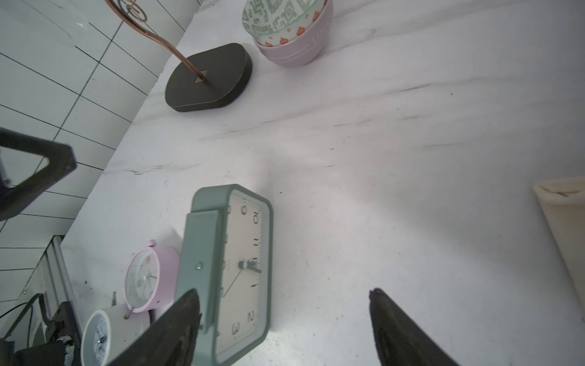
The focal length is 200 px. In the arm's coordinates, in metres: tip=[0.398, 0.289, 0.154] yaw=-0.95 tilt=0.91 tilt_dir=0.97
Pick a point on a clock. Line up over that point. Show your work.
Clock: at (226, 254)
Spot straight below the gripper: (340, 282)
Offset right in the image ≈ -0.083 m
Offset up in the image ≈ 0.023 m
Image right, in the arm's axes = (cos(yaw), sin(yaw)) = (cos(-0.95), sin(-0.95)) = (0.582, -0.813)
Image up, in the arm's axes = (-sin(yaw), cos(yaw)) = (0.813, 0.582)
Move = offset right × image right + offset up × image up = -0.083 × (0.582, -0.813) + 0.023 × (0.813, 0.582) = (-0.030, 0.081) m
New position = tip + move = (0.398, 0.289) + (-0.030, 0.081) = (0.368, 0.370) m
Distance to move = √((-0.030)² + 0.081²) = 0.086 m
Lined up before moving (within 0.02 m)? 0.086 ≥ 0.02, so no
